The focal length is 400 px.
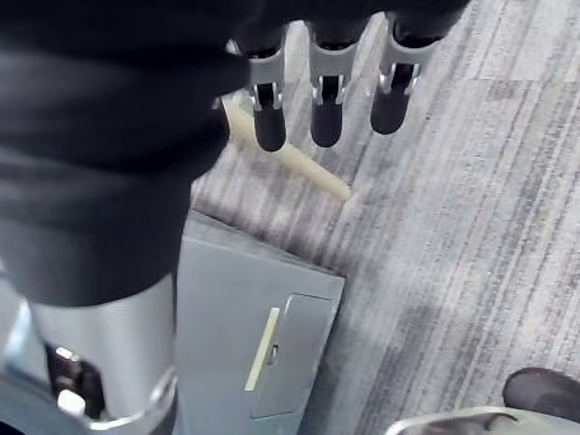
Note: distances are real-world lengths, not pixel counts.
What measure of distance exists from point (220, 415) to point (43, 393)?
6.97 inches

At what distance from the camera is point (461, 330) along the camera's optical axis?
1.536ft

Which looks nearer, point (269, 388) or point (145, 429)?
point (145, 429)

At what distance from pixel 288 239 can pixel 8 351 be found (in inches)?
16.77

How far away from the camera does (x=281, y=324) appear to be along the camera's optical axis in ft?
1.439

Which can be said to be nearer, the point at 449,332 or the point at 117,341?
the point at 117,341

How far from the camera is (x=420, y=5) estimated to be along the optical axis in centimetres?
8.8

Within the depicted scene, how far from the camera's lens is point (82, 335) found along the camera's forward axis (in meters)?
0.062

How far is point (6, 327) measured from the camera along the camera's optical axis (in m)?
0.244

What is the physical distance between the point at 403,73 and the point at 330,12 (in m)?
0.079

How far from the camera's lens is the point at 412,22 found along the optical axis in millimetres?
108

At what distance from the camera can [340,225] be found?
585 mm

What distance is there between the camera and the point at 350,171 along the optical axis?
60.4 centimetres

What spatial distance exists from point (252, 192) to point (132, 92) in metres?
0.661

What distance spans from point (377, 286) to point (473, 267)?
113 mm

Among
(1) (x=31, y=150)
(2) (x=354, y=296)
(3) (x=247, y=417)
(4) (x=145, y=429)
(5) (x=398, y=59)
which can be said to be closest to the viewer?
(1) (x=31, y=150)

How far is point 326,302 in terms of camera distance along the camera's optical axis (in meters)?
0.502

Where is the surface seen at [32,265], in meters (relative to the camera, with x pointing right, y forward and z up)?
(-0.037, 0.055, -0.007)

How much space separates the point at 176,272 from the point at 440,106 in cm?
56.2

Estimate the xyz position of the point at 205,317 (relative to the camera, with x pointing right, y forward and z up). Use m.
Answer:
(-0.076, 0.355, -0.090)

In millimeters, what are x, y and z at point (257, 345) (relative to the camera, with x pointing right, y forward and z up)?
(-34, 414, -133)

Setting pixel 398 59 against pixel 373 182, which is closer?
pixel 398 59

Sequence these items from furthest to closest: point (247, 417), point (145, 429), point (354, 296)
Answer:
point (354, 296)
point (247, 417)
point (145, 429)
